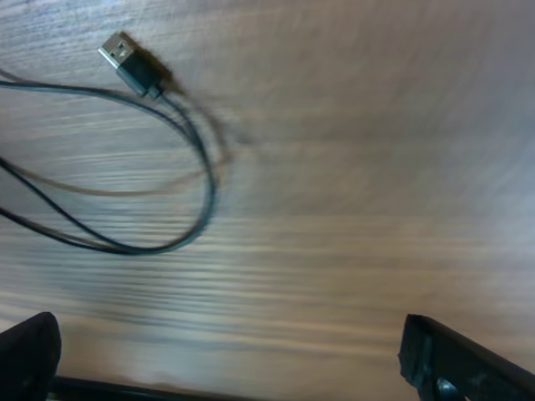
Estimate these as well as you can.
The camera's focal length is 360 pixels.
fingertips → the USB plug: 13.8 centimetres
